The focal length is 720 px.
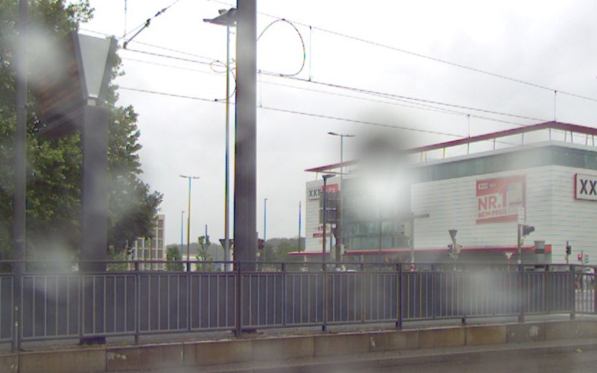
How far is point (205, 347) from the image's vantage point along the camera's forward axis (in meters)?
8.65

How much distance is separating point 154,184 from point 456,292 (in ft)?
167

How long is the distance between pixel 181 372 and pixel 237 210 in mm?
2526

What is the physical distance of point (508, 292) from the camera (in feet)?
40.9

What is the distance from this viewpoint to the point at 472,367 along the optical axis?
1156 cm

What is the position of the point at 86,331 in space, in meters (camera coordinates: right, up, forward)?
(-2.47, -1.61, 8.03)

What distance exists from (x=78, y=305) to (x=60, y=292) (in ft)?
0.84

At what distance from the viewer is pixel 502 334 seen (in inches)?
474

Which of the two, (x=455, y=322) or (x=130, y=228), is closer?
(x=455, y=322)

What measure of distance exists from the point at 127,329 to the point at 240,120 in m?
3.23

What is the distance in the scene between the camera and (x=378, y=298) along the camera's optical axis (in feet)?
34.8

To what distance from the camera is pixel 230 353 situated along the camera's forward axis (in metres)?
8.87

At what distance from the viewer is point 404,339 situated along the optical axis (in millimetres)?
10674

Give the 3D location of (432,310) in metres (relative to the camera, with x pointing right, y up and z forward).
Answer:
(2.09, -1.88, 11.41)

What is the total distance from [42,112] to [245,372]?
14.0ft

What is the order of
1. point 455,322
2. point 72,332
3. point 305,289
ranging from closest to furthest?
point 72,332, point 305,289, point 455,322

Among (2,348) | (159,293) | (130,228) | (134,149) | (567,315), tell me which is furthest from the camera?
(130,228)

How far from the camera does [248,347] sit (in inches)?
356

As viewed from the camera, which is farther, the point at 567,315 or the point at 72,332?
the point at 567,315

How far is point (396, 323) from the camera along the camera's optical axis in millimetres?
10682

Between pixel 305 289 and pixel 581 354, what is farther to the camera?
pixel 581 354

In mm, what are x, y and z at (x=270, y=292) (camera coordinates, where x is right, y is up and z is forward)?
(-384, -1365, 9504)

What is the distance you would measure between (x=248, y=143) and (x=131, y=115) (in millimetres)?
31386
